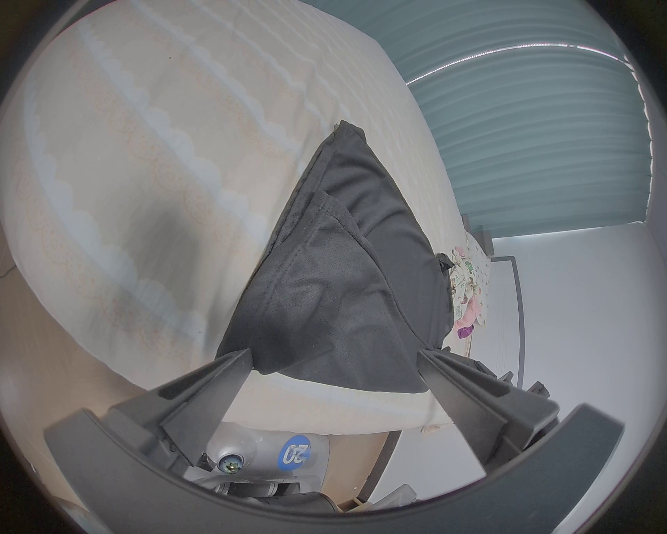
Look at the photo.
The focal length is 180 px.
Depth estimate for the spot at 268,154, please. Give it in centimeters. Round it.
13 cm

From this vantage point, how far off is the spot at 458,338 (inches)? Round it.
30 in

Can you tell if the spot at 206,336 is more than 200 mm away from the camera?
No

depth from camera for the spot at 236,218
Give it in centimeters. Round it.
11 cm

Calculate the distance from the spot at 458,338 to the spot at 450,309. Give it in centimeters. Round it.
44 cm

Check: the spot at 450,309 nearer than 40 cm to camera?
No

